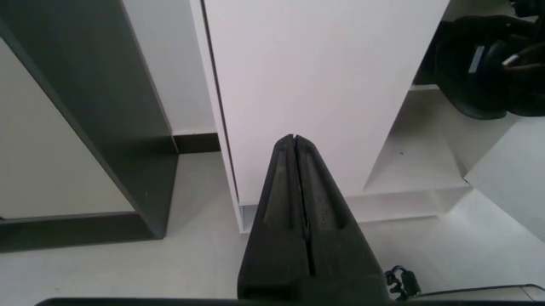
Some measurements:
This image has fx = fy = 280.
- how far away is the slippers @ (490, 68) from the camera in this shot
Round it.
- Close to 16 in.
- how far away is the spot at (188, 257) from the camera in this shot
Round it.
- Close to 22 in.
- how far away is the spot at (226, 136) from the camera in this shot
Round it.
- Close to 15 in.
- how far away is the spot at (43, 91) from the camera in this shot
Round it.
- Close to 11 in.
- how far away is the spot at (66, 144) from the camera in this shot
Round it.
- Close to 13 in.
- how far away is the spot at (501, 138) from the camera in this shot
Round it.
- Close to 18 in.
